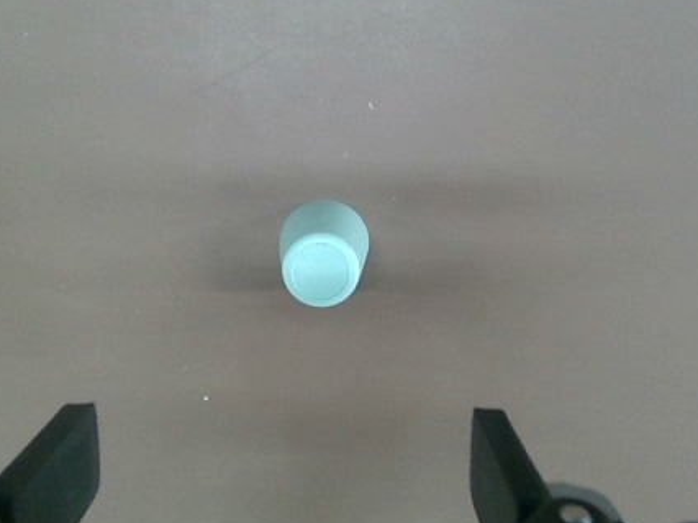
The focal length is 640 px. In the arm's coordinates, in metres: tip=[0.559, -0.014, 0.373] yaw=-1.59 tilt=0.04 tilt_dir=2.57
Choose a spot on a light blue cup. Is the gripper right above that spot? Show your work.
Light blue cup: at (323, 243)
Where the gripper would land: (325, 197)
Offset right in the image ≈ 0.000 m
Offset up in the image ≈ -0.021 m
Image right, in the arm's axes = (cos(yaw), sin(yaw)) = (cos(-1.59), sin(-1.59)) = (-0.019, -1.000)
Image up, in the arm's axes = (-sin(yaw), cos(yaw)) = (1.000, -0.019)
Move = offset right * image right + offset up * image up = 0.000 * (-0.019, -1.000) + (-0.021) * (1.000, -0.019) = (-0.021, 0.000) m
New position = tip + move = (0.559, -0.014) + (-0.021, 0.000) = (0.538, -0.014) m
Length of the move = sqrt((-0.021)^2 + 0.000^2) = 0.021 m
Lined up (within 0.02 m)? 0.021 >= 0.02, so no
